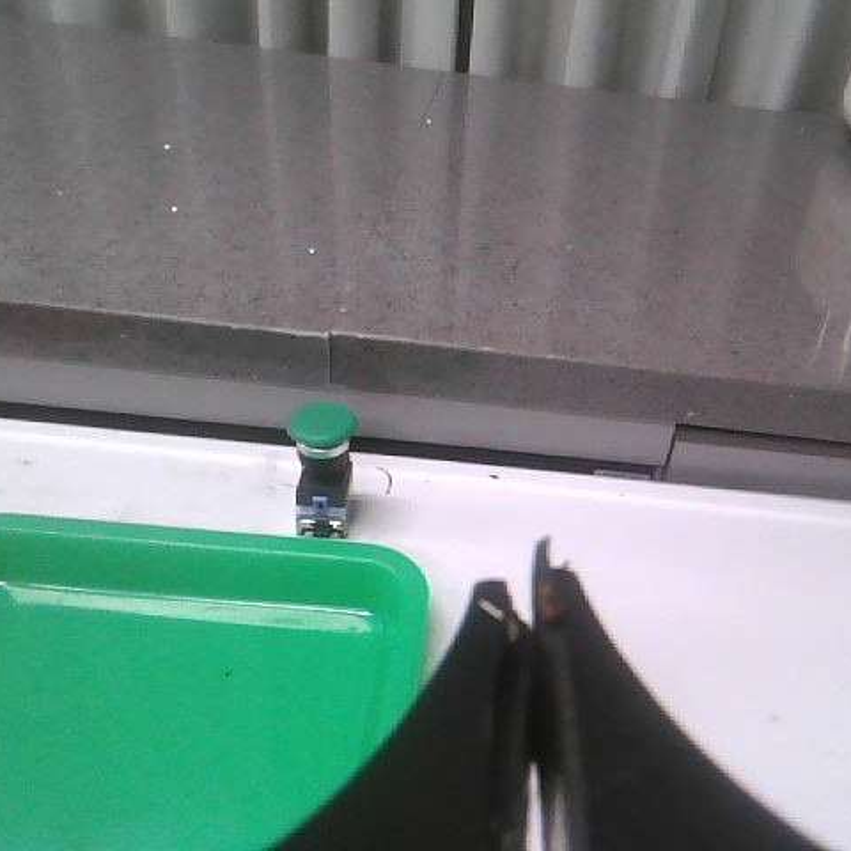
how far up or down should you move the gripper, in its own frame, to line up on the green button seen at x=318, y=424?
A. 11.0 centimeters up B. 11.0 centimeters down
B
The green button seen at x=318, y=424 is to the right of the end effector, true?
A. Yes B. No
B
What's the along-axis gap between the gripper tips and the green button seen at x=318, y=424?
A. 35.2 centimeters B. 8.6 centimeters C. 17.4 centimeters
A
